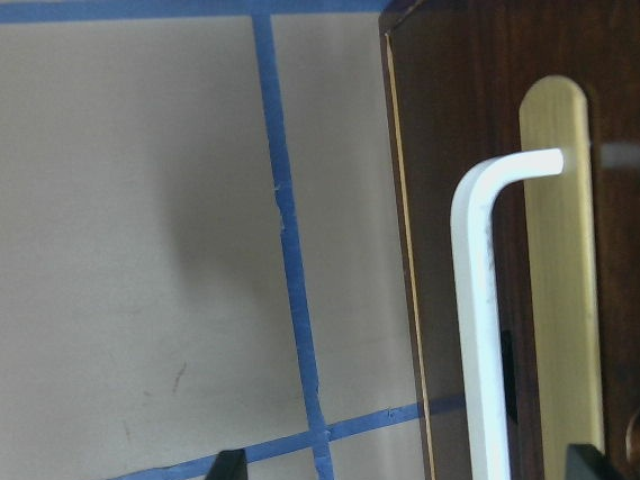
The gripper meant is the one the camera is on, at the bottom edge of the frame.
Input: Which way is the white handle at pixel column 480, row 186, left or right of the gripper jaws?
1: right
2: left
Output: 1
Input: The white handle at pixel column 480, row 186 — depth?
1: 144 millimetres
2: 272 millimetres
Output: 1
